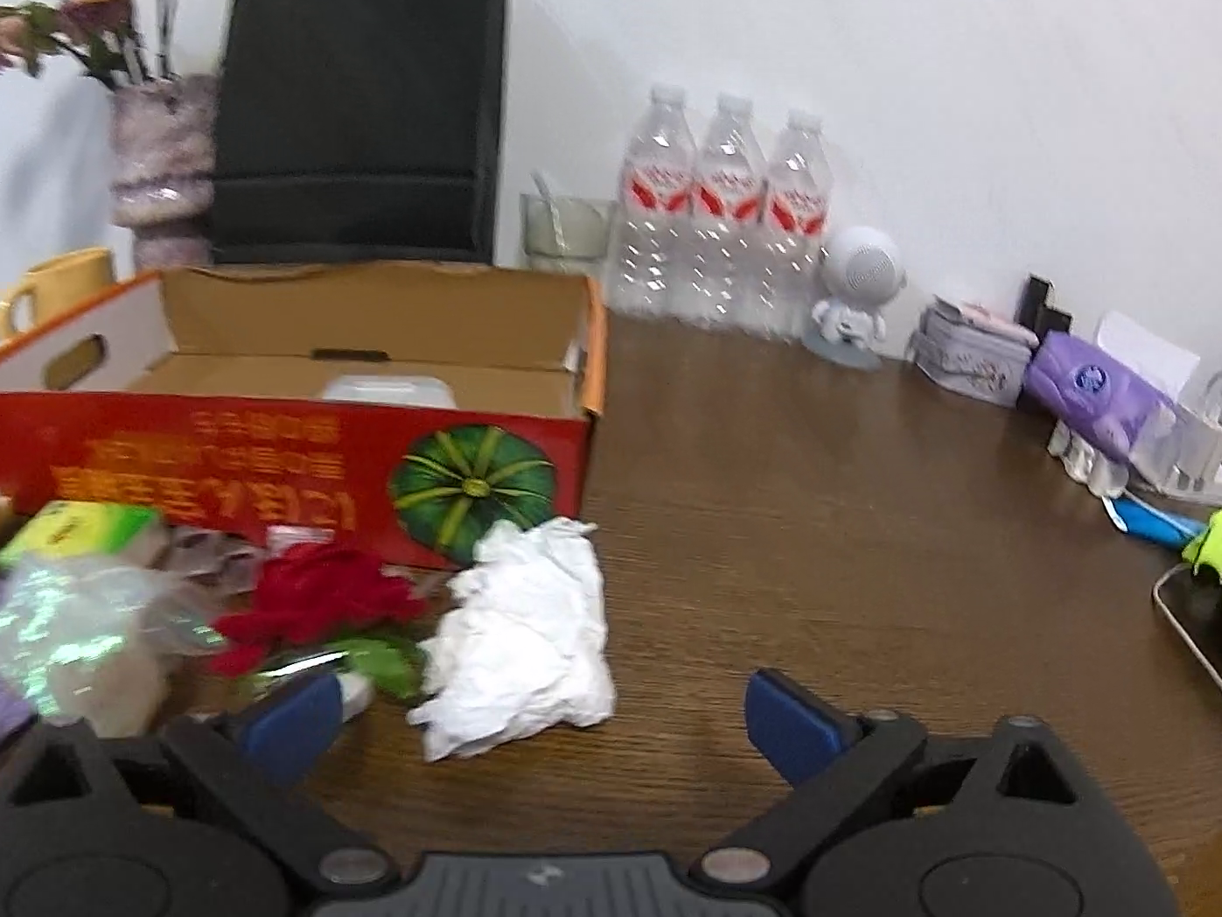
Is the purple pack at (1087, 393) farther from the camera than the crumpled white tissue? Answer farther if so, closer if not. -> Farther.
Seen from the wrist camera, is moving the open red-and-orange cardboard box at (266, 459) toward the purple pack at (1087, 393) a move to the right or to the left? -> Right.
On screen, relative to the green tissue pack at (79, 533), is the purple pack at (1087, 393) up or down? -> Up.
Given a 10 cm finger opening, is the crumpled white tissue narrow enough? Yes or no? -> Yes.
the spot where the crumpled white tissue at (520, 641) is: what camera-relative move (left/right, up/down, forward/back) gets the shiny wrapped packet at (79, 634) there? -> 11.6 cm right / 0.5 cm down / 4.8 cm forward.
